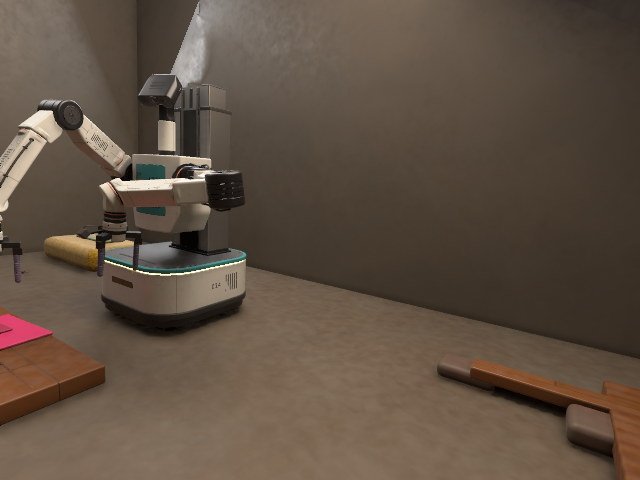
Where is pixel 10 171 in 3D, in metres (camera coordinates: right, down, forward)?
(-0.958, -0.212, 1.173)

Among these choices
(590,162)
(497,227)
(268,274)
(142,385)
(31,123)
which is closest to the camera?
(142,385)

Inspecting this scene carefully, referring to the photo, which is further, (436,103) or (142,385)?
(436,103)

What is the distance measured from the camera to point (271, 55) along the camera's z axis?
2.29 meters

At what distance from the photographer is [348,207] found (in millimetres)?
2108

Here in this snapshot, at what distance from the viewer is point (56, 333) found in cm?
137.7

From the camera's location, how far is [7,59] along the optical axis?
2318 mm

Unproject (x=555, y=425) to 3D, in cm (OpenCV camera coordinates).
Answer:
(63.5, 50.0, 102.2)

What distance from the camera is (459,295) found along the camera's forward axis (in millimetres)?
1831

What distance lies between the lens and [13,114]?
2.38m

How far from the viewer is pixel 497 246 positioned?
1.72m

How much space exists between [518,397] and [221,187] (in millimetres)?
1075

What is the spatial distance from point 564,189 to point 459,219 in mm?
433

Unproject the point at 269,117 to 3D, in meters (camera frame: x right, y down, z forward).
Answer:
(-0.312, -0.757, 2.342)

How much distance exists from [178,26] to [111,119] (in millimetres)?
858

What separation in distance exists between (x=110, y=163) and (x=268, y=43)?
128.5 cm

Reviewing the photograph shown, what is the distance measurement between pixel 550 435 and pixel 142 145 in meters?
3.17

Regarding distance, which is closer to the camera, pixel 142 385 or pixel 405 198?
pixel 142 385

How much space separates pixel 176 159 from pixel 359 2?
1.30 m

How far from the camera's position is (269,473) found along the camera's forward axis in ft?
2.60

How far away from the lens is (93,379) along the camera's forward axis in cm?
105.1

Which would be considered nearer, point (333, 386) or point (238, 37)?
point (333, 386)

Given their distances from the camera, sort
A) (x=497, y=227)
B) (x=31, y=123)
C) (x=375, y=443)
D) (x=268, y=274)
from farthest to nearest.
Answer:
1. (x=268, y=274)
2. (x=497, y=227)
3. (x=31, y=123)
4. (x=375, y=443)
